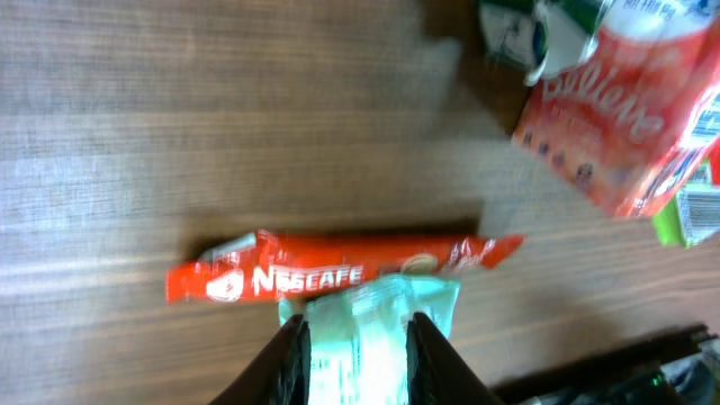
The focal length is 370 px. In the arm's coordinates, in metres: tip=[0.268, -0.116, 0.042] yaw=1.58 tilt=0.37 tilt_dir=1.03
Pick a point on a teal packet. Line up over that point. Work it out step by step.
Teal packet: at (380, 307)
Spot straight below the gripper: (311, 204)
Offset right in the picture ≈ 0.023 m
Offset up in the picture ≈ -0.046 m
Picture right, in the arm's axes = (cos(yaw), sin(yaw)) = (cos(1.58), sin(1.58)) = (-0.009, 1.000)
Picture up, in the arm's axes = (-sin(yaw), cos(yaw)) = (-1.000, -0.009)
Move = offset right * picture right + offset up * picture up = 0.023 * (-0.009, 1.000) + (-0.046) * (-1.000, -0.009) = (0.046, 0.023) m
Goal = tip + move = (0.268, -0.116) + (0.046, 0.023) = (0.314, -0.093) m
Length of the move = sqrt(0.046^2 + 0.023^2) = 0.051 m
Lined up before moving (within 0.02 m)? 0.051 >= 0.02, so no
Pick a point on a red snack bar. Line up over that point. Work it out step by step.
Red snack bar: at (271, 266)
Spot straight below the gripper: (311, 204)
Offset right in the picture ≈ -0.018 m
Offset up in the picture ≈ -0.019 m
Picture right, in the arm's axes = (cos(yaw), sin(yaw)) = (cos(1.58), sin(1.58)) = (-0.009, 1.000)
Picture up, in the arm's axes = (-sin(yaw), cos(yaw)) = (-1.000, -0.009)
Move = offset right * picture right + offset up * picture up = -0.018 * (-0.009, 1.000) + (-0.019) * (-1.000, -0.009) = (0.019, -0.018) m
Goal = tip + move = (0.268, -0.116) + (0.019, -0.018) = (0.287, -0.134) m
Length of the move = sqrt(0.019^2 + (-0.018)^2) = 0.026 m
Lined up before moving (within 0.02 m)? 0.026 >= 0.02, so no
